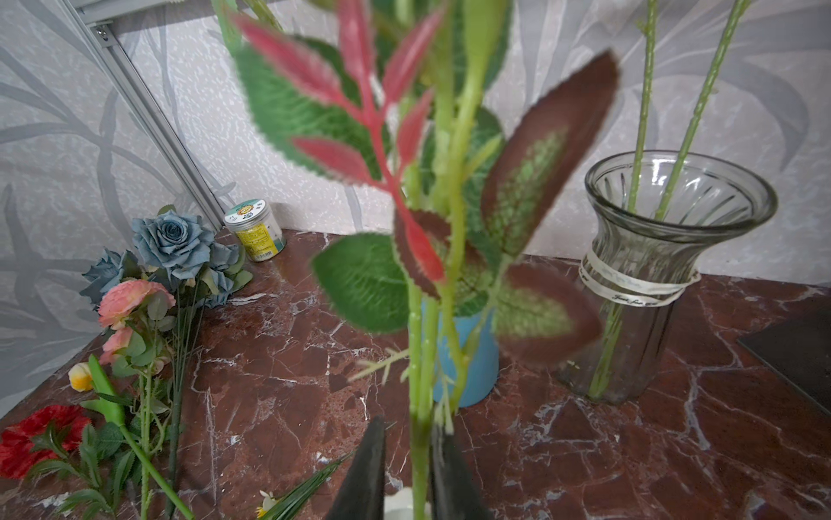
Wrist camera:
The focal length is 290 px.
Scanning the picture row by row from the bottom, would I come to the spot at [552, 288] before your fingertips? No
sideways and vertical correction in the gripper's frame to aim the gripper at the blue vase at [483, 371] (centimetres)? Right 7.5 centimetres, then down 13.2 centimetres
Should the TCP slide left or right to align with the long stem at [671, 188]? Right
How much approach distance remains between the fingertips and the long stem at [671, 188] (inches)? 6.4 inches
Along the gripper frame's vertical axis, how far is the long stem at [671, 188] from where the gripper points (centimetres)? Up 3.5 centimetres
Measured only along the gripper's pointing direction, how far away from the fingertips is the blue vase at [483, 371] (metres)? 0.153 metres
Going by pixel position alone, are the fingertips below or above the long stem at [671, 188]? Below
